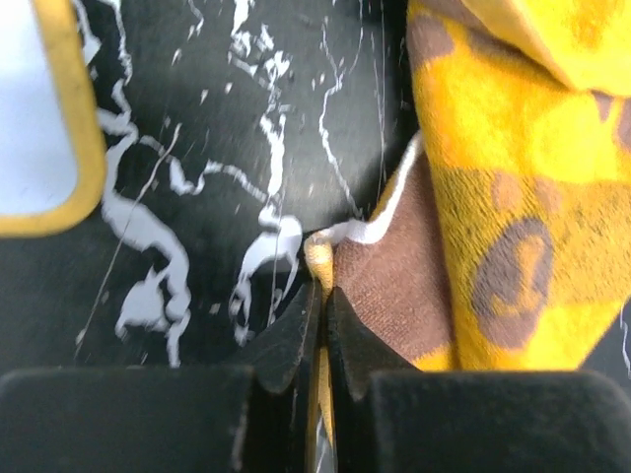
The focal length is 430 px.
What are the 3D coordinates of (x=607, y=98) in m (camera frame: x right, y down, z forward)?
(0.108, -0.051, 0.152)

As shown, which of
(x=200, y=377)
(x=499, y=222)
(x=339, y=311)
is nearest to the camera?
(x=200, y=377)

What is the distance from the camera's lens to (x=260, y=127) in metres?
0.144

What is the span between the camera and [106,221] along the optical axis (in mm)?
138

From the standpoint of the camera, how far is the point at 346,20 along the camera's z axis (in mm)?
145

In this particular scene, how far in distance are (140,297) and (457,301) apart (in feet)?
0.354

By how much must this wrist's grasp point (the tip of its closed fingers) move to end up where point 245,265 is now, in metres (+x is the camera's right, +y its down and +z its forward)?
(-0.027, -0.010, 0.000)

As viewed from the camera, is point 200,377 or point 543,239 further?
point 543,239

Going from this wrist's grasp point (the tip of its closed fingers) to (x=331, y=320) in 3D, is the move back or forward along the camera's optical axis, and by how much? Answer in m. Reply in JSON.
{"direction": "back", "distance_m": 0.041}

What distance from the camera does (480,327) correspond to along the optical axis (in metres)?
0.144

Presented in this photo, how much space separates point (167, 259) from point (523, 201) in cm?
12.0

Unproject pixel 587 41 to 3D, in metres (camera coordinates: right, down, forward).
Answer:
(0.094, -0.067, 0.143)

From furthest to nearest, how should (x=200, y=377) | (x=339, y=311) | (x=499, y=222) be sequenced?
(x=499, y=222) → (x=339, y=311) → (x=200, y=377)

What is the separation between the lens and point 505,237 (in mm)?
138

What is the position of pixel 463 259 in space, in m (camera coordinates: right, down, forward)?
(0.050, 0.008, 0.141)

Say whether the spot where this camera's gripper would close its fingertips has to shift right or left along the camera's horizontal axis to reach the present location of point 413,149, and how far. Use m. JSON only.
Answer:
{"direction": "right", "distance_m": 0.032}

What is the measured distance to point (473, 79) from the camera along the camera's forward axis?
0.137m

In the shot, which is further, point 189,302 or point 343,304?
point 189,302

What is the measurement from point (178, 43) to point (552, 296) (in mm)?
152

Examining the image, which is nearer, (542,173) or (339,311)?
(339,311)

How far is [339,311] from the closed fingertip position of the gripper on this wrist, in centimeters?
3.5

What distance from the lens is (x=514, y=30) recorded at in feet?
0.424

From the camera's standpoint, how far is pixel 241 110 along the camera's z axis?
0.142 metres

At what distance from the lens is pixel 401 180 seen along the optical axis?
0.149 metres

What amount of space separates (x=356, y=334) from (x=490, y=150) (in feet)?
0.262

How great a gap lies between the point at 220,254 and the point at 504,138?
103 millimetres
